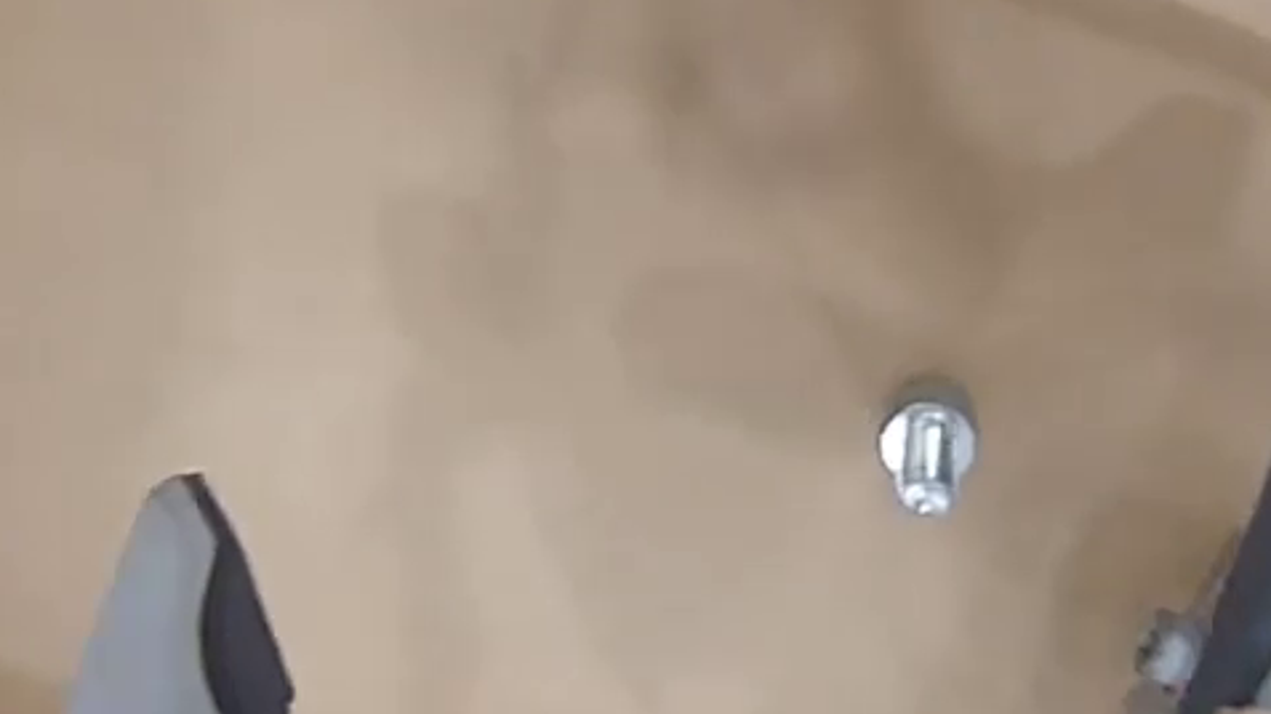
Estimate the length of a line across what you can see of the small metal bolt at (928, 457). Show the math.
Real size ≈ 1.8 cm
Endpoints: (928, 379), (928, 515)
Apparent size = 515 - 379 = 136 px
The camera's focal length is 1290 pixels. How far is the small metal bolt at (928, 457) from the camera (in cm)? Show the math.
Distance from the camera = focal length · real size / apparent size = 1290 · 1.8 / 136 = 17.1 cm
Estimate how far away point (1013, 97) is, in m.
0.15
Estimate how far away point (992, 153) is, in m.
0.15
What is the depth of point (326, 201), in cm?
17.0
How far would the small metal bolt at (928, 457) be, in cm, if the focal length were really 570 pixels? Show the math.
Distance from the camera = focal length · real size / apparent size = 570 · 1.8 / 136 = 7.5 cm
